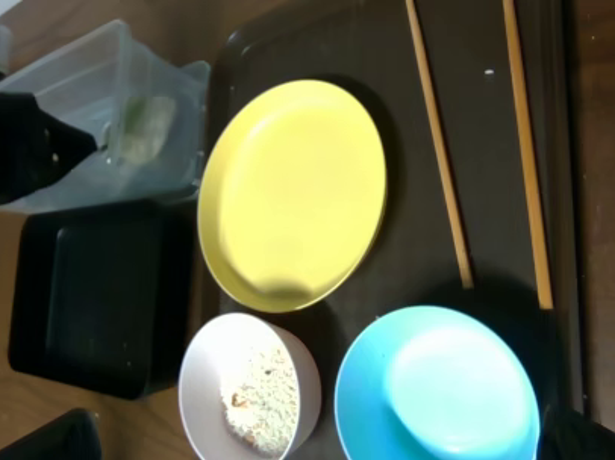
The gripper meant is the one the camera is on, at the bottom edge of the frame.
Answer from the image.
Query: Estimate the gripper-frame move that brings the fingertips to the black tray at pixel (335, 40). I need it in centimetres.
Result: 1.9 to the right, 7.6 up, 36.4 forward
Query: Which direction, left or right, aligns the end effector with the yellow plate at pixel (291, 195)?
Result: left
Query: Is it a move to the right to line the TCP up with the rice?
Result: No.
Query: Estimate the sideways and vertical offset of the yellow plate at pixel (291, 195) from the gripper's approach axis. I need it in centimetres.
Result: 1.6 to the left, 4.1 down
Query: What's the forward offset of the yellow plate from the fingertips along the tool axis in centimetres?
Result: 32.0
